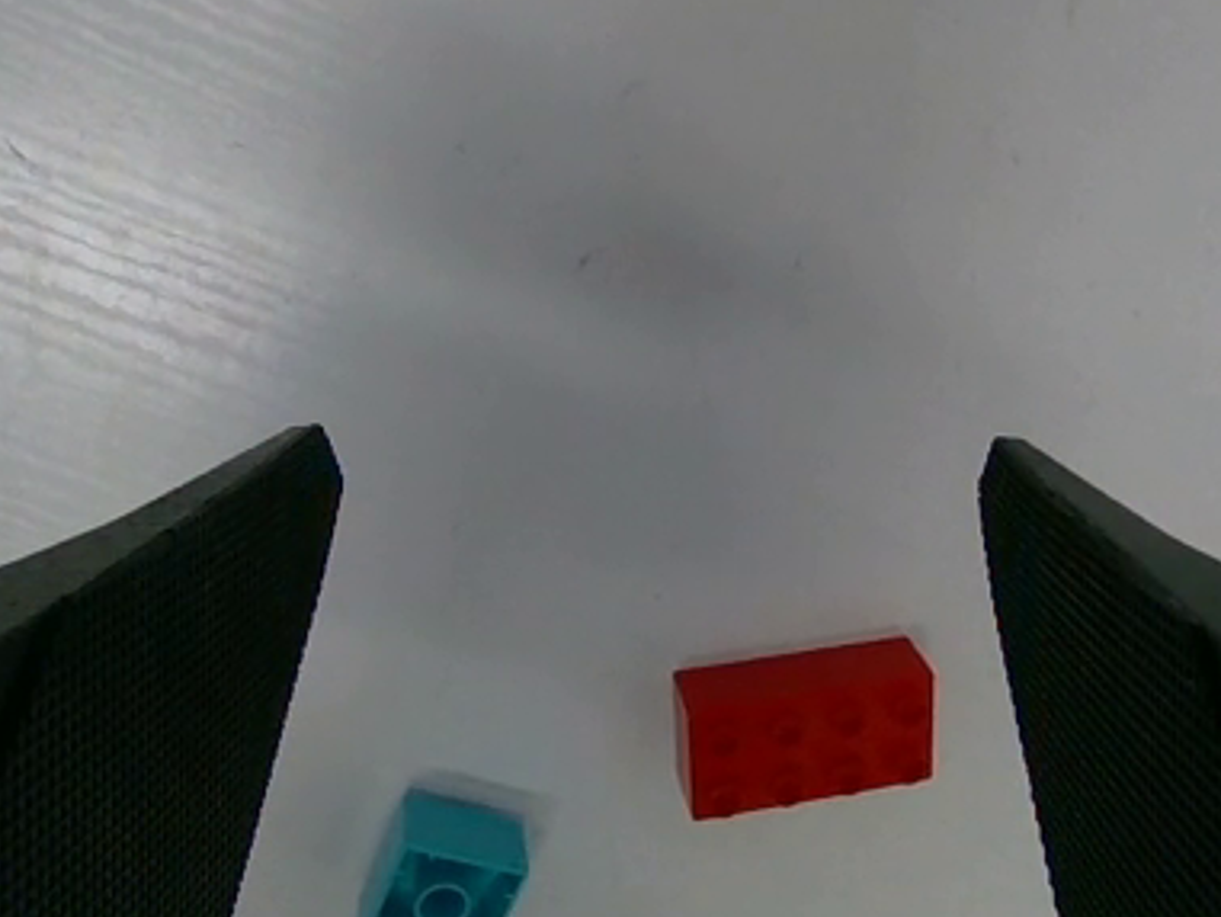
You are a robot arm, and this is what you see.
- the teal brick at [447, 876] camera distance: 29.6 centimeters
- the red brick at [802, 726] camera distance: 30.8 centimeters
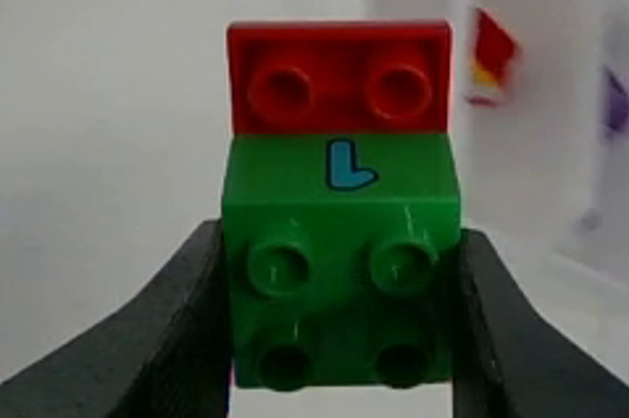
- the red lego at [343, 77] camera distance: 14.9 centimeters
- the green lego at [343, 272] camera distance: 12.2 centimeters
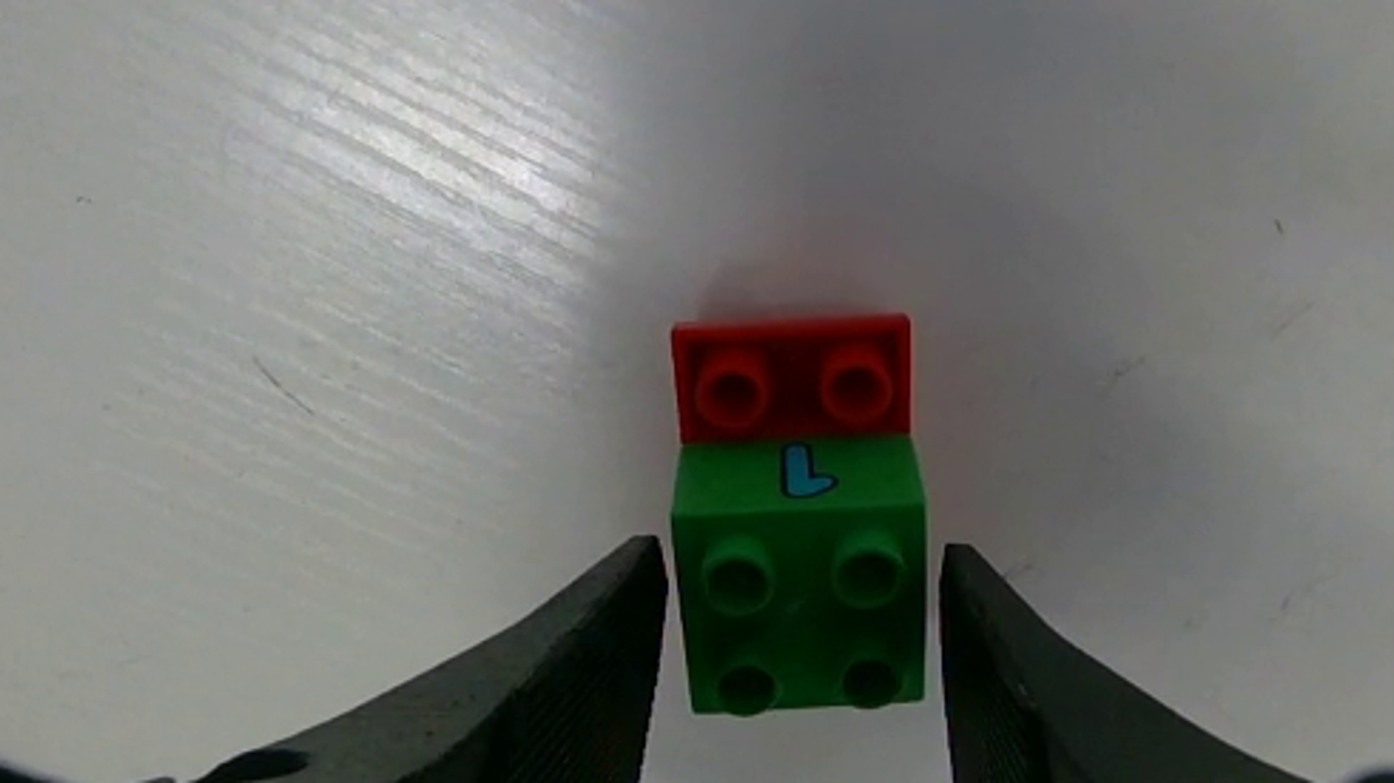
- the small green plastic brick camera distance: 14.3 centimeters
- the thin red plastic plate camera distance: 14.8 centimeters
